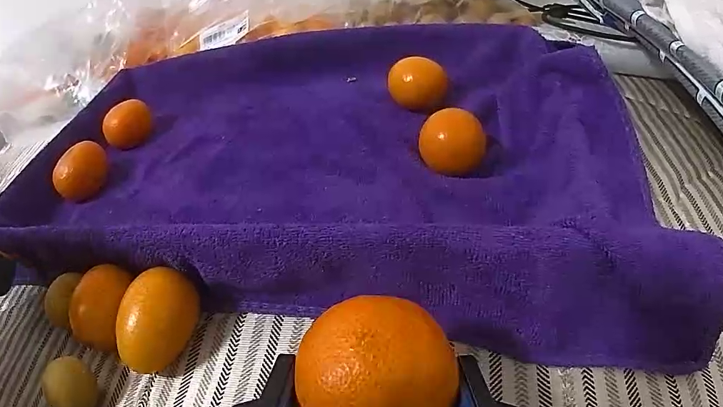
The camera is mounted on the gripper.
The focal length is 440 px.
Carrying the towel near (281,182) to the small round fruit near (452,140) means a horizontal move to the right in the frame.
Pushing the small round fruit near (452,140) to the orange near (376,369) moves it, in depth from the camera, closer
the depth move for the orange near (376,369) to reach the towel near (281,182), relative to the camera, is farther
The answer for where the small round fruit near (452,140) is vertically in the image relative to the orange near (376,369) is up.
